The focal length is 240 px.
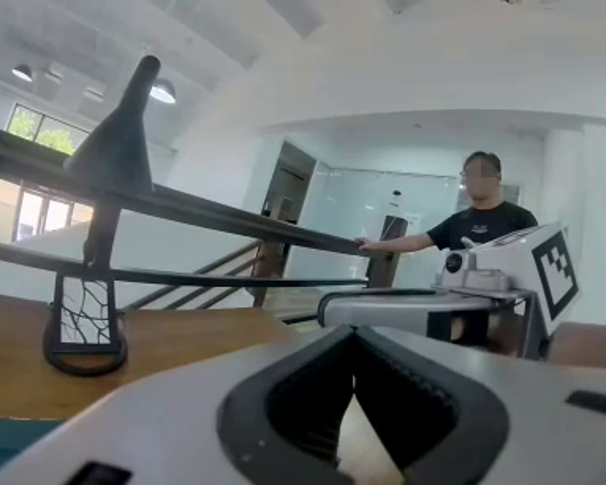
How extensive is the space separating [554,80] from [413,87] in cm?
109.8

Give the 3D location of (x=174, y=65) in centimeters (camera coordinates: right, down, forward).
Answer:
(-246.7, -307.5, 349.9)

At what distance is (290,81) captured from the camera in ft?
8.817

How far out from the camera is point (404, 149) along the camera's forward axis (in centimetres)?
324.0

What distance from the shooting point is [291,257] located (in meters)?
4.118

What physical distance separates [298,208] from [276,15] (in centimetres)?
314.0

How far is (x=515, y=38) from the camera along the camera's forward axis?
3.267 ft

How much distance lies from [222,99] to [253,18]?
1.638m

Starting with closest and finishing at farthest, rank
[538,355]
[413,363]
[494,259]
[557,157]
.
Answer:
[413,363]
[538,355]
[494,259]
[557,157]

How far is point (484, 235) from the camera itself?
91.4cm

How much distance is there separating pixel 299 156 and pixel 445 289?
14.381ft

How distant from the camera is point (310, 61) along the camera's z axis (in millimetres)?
2494

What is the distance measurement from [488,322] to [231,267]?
2.485 meters

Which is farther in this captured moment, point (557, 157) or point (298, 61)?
point (298, 61)

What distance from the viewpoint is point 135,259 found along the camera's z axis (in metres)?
1.872

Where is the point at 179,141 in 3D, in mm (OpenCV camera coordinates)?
(-2788, -2124, 4830)

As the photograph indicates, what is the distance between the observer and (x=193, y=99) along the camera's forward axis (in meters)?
4.453

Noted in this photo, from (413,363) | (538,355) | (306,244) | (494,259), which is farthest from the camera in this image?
(306,244)

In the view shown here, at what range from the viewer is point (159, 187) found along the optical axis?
0.551 m

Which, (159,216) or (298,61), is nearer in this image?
(159,216)

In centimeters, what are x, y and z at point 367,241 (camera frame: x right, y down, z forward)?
(36.5, 0.0, 132.2)

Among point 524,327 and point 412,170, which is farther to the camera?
point 412,170

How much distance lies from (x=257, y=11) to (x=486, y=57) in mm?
2955
